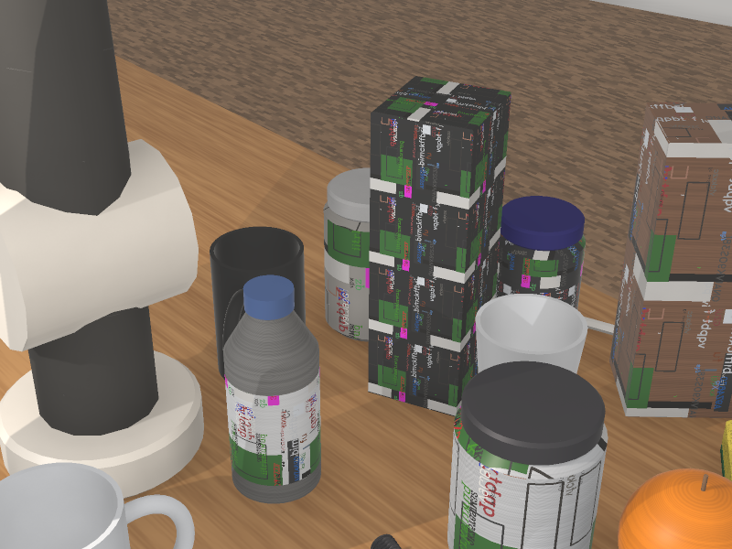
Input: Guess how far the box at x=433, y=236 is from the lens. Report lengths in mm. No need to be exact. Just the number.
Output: 716
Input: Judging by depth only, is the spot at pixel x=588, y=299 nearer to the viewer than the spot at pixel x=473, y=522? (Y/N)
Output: N
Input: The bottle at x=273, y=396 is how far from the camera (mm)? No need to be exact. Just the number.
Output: 658
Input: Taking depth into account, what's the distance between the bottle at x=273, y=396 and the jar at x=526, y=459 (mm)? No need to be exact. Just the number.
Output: 161
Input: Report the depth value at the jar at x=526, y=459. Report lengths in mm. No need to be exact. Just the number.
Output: 585
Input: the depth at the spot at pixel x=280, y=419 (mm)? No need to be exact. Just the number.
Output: 668
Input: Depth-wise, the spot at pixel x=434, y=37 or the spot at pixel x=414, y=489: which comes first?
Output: spot at pixel x=414, y=489
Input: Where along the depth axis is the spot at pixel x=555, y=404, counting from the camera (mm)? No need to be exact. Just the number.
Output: 609
